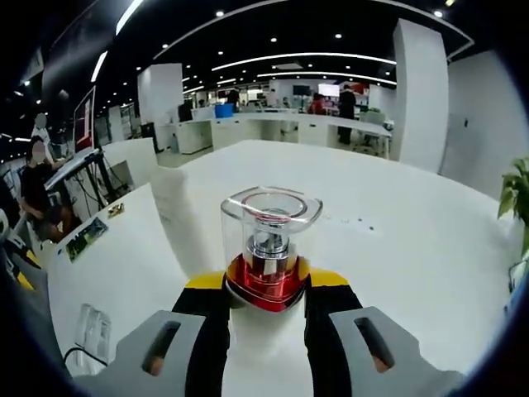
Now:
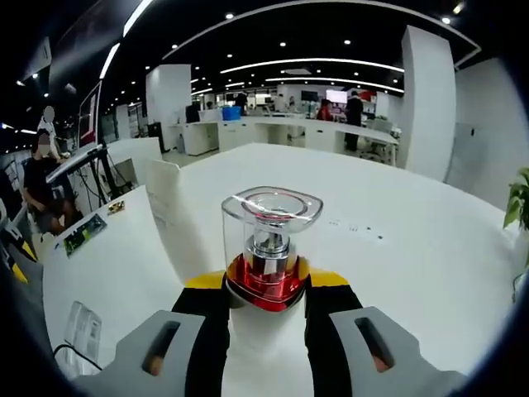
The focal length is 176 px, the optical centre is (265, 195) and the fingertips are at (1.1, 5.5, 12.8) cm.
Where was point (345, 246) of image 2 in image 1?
[339, 238]
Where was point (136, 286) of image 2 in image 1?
[142, 285]
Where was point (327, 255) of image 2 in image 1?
[322, 247]
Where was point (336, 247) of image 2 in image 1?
[331, 240]
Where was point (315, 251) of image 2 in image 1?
[313, 248]
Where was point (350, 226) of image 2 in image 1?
[341, 218]
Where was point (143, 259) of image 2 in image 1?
[147, 258]
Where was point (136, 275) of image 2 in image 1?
[141, 275]
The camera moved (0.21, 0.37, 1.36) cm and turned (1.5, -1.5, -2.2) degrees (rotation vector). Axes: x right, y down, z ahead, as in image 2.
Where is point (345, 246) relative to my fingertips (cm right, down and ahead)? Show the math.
Same point in image 1: (339, 238)
Lens distortion: small
With the camera's turn undone = (339, 238) rotated by (-1.5, 1.5, 2.2) degrees = (343, 246)
Disparity in x = 343 - 345 = -2 px, too small to triangulate
Depth by eye ≈ 28.5 cm
Right of the camera ≈ 14.4 cm
Down from the camera ≈ 9.2 cm
From the fingertips = (right, down, depth) - fingertips = (14.4, 9.2, 28.5) - (1.1, 5.5, 12.8) = (13.3, 3.7, 15.7) cm
Between the fingers? no
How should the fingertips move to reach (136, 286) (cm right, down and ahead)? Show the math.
Same point in image 1: (142, 285)
Lens distortion: too large to triangulate
Depth by eye ≈ 19.2 cm
Right of the camera ≈ -20.4 cm
Down from the camera ≈ 14.5 cm
From the fingertips = (right, down, depth) - fingertips = (-20.4, 14.5, 19.2) - (1.1, 5.5, 12.8) = (-21.5, 9.0, 6.4) cm
Between the fingers? no
